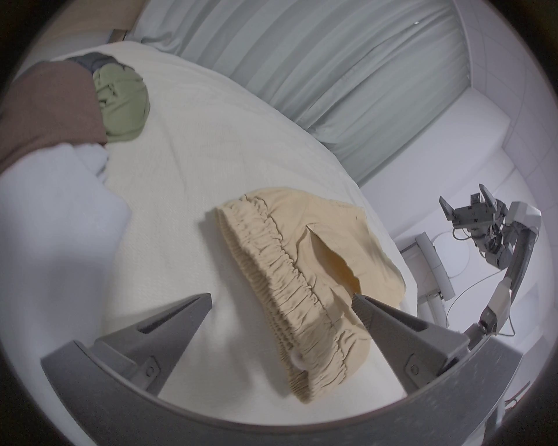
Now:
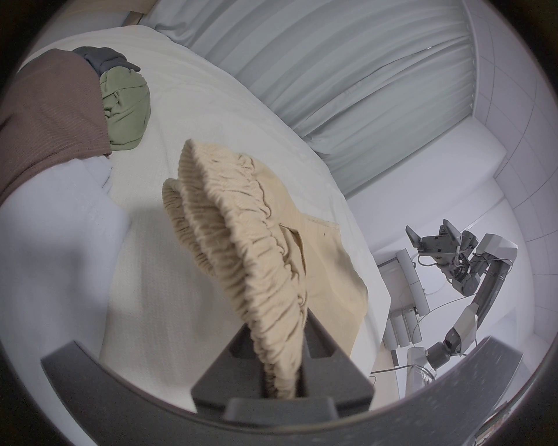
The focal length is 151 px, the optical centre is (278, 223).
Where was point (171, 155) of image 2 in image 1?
[176, 144]
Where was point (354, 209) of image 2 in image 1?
[368, 196]
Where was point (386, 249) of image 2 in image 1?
[405, 235]
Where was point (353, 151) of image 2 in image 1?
[359, 137]
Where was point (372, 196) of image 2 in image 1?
[384, 181]
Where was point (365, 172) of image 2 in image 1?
[374, 157]
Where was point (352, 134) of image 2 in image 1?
[356, 120]
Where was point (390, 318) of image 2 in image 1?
[418, 304]
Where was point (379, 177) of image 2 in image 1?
[389, 161]
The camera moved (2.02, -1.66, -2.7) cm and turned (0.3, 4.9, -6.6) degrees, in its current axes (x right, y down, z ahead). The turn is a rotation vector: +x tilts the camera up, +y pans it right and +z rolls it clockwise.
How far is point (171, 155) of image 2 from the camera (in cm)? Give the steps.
Match in image 1: (176, 144)
Lens distortion: too large to triangulate
Depth by eye ≈ 15.4 cm
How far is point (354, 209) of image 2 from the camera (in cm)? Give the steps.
Match in image 1: (368, 196)
Lens distortion: too large to triangulate
Depth by eye ≈ 201.1 cm
